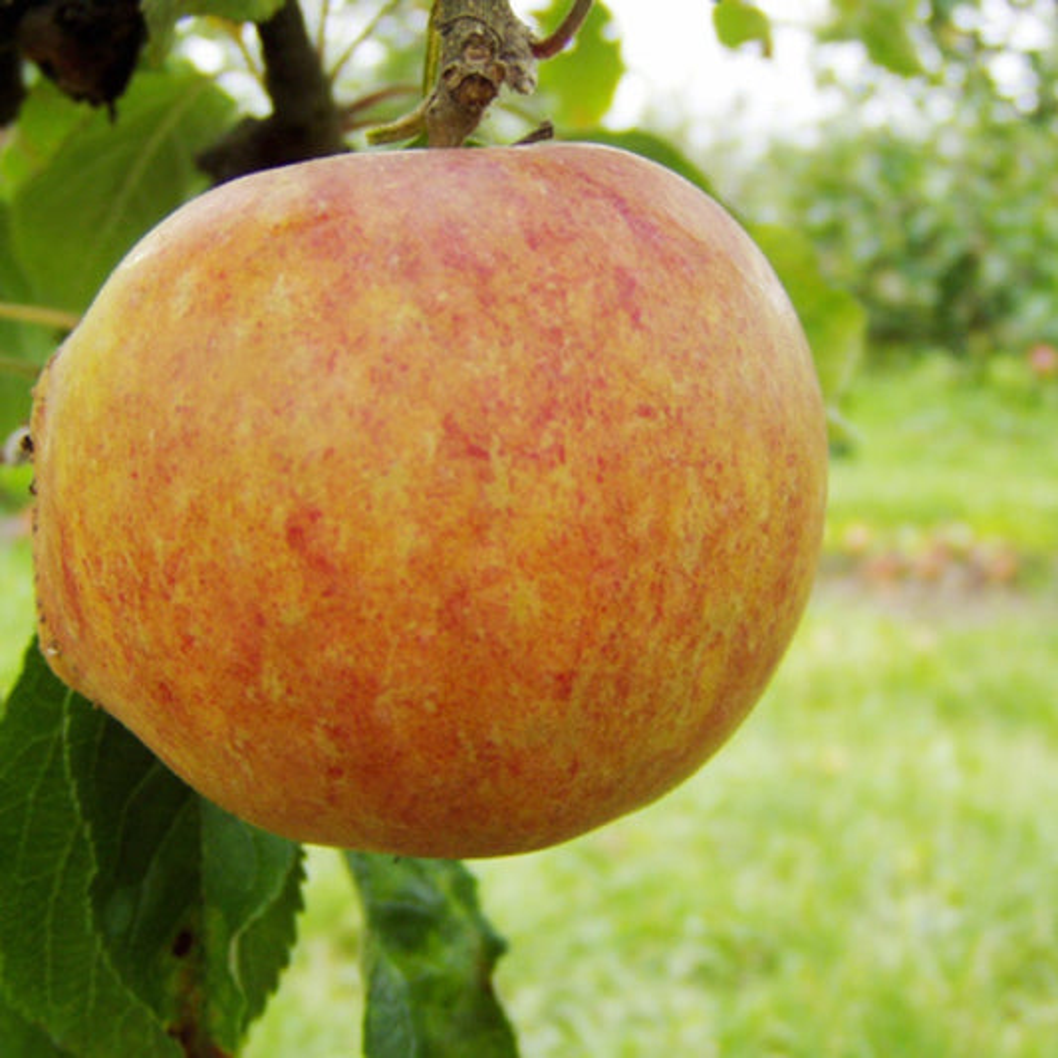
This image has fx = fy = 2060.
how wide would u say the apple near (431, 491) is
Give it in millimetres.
The apple near (431, 491): about 75 mm.

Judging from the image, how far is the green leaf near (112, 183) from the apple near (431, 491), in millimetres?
Looks like 123 mm.

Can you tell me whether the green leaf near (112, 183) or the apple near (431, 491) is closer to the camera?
Should be the apple.

